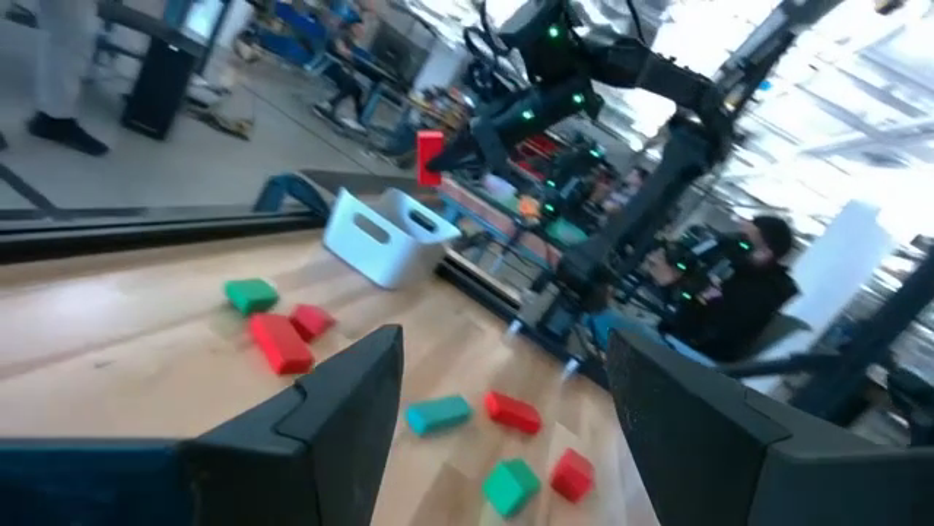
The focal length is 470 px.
TCP line-up move for the green bar block at (432, 415) (centimeters; positive means right and up):
-4.4, -20.7
distance from camera to the green bar block at (432, 415) (centimeters):
41.3
